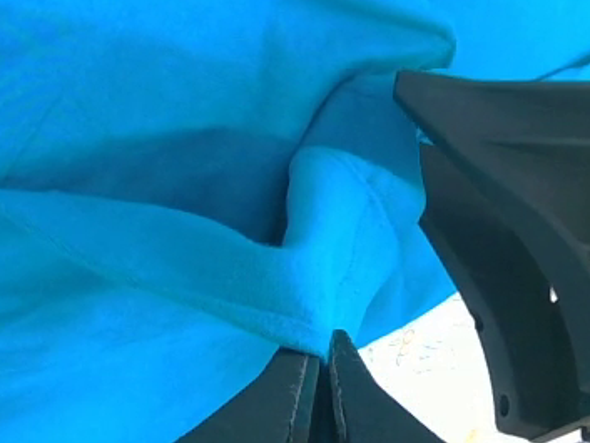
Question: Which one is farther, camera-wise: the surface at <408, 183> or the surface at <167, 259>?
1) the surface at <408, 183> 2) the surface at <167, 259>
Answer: 1

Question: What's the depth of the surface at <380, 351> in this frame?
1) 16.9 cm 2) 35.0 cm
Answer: 2

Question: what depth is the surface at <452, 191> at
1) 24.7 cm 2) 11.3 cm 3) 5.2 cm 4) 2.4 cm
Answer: 1

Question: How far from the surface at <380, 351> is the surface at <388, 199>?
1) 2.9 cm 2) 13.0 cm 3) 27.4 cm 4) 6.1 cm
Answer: 2

